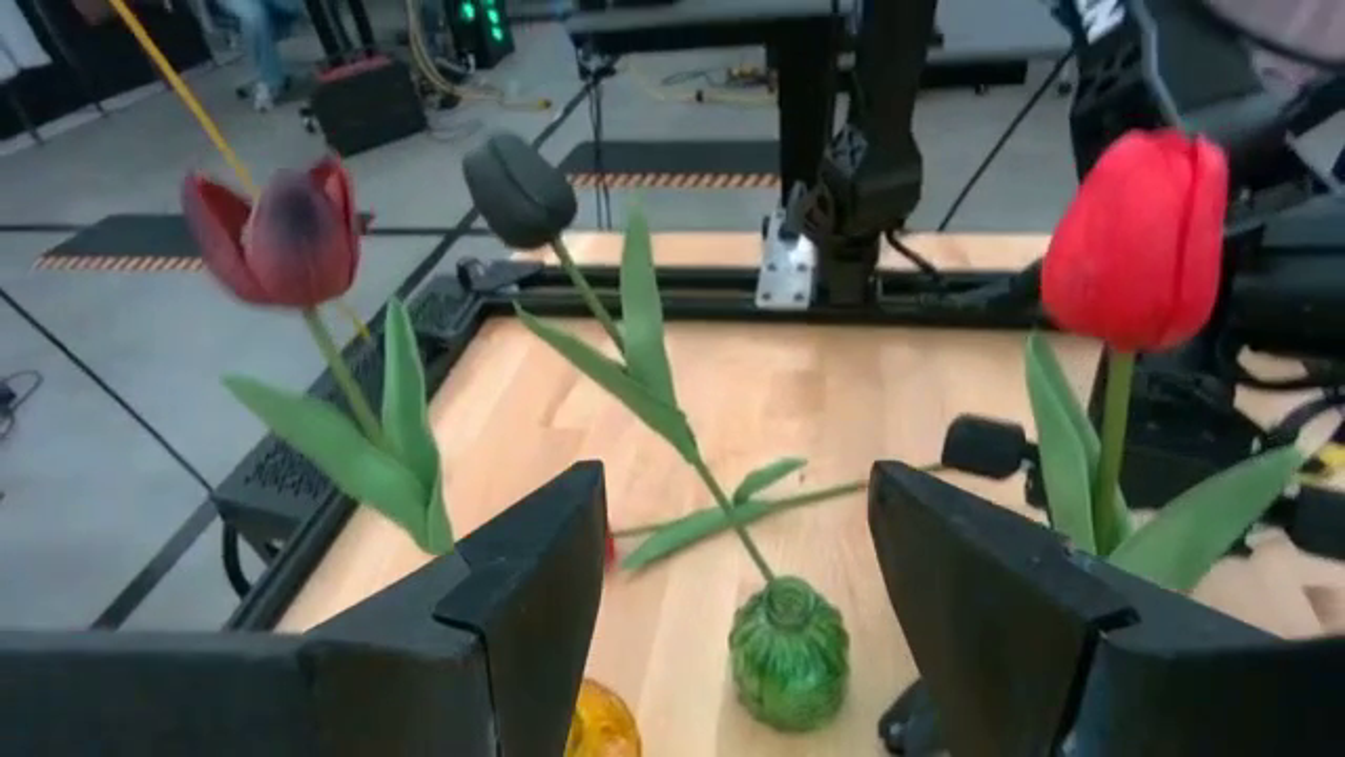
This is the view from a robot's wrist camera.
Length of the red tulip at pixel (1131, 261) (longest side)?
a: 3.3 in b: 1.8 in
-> b
